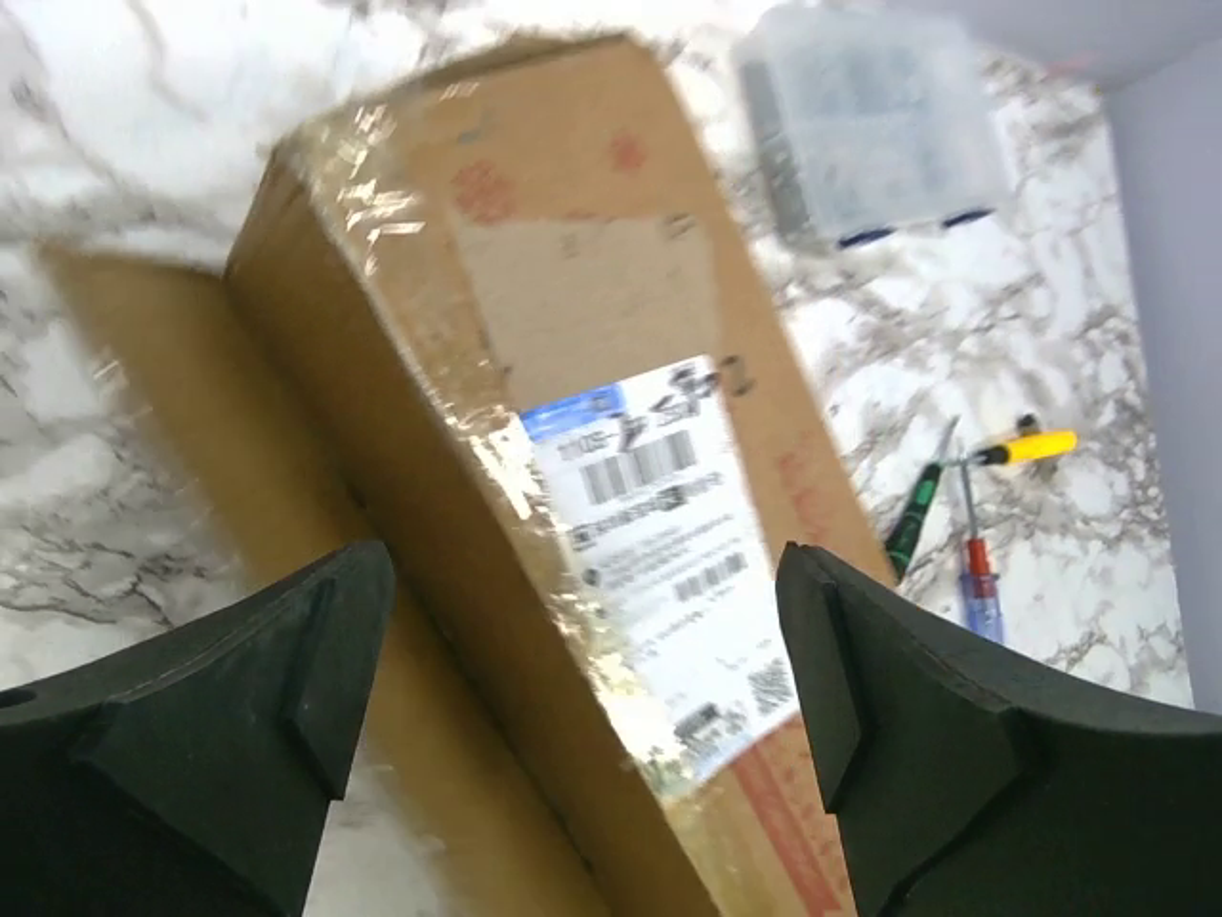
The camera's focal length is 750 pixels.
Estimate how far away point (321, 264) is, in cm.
20.4
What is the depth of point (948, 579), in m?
0.52
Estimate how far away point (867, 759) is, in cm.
10.3
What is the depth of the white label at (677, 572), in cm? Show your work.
Actual span ≈ 12.9 cm
Edges: (615, 384), (738, 754)
Span in the image = √((738 - 615)² + (754 - 384)²) = 390 px
Depth = focal length × actual span / span in the image = 750 × 12.9 / 390 = 24.8 cm
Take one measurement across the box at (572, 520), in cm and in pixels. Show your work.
Actual span ≈ 16.4 cm
Edges: (419, 593), (816, 406)
Span in the image = √((816 - 419)² + (593 - 406)²) = 439 px
